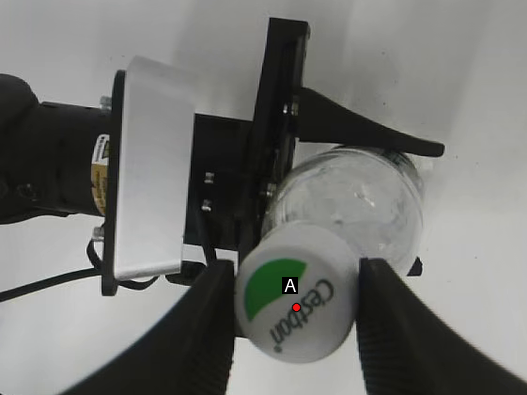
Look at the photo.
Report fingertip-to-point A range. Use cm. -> 0.9 centimetres.
